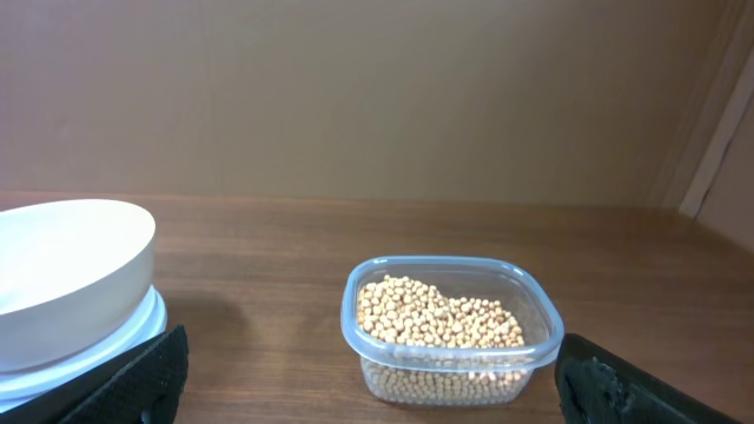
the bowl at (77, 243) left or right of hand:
Left.
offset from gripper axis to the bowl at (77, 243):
Left: 28.0 cm, down: 10.3 cm.
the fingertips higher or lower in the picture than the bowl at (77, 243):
Lower.
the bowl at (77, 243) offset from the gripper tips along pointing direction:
23.7 cm.
